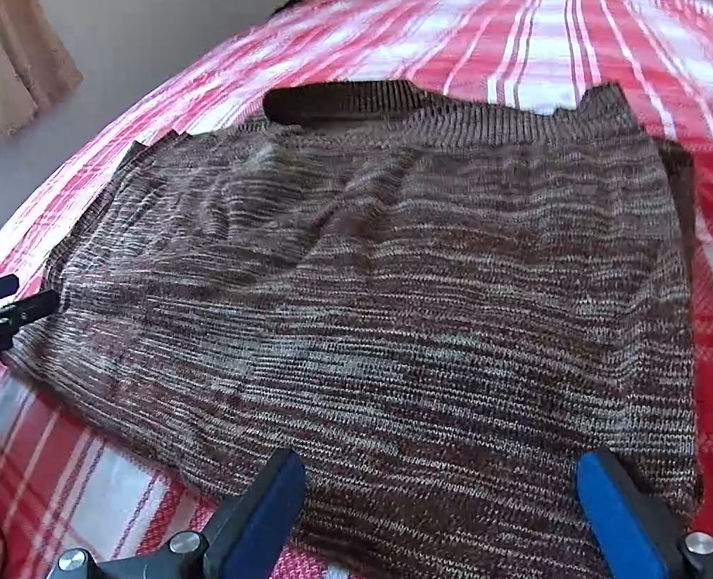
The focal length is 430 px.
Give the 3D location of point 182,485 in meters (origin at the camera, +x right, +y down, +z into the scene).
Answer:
(-0.071, 0.072, 0.146)

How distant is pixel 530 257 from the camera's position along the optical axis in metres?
0.161

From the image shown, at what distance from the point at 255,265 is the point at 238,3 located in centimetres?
212.7

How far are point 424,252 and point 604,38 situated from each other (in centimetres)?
40.9

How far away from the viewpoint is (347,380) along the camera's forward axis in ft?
0.494

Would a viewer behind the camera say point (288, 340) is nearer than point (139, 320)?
Yes

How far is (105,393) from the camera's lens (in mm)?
195

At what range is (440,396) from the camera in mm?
131

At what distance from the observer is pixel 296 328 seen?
17.7cm

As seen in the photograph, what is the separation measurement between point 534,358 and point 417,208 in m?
0.101

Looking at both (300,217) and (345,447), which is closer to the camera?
(345,447)

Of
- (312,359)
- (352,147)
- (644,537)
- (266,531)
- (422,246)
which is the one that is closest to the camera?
(644,537)

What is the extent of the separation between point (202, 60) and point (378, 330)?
1.052 meters

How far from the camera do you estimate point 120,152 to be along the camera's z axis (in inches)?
21.02

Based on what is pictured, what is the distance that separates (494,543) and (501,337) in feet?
0.228

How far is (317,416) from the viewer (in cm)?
14.5

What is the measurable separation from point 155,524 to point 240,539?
0.094 meters

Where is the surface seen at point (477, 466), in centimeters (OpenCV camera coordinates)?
(3.3, 5.0, 11.1)

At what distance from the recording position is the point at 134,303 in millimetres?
233

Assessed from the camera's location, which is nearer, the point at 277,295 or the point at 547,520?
the point at 547,520

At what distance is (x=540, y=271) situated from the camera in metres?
0.155

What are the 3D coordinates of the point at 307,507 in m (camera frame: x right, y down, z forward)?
(-0.017, 0.066, 0.122)

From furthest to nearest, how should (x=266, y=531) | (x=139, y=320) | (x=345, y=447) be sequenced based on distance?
(x=139, y=320), (x=345, y=447), (x=266, y=531)
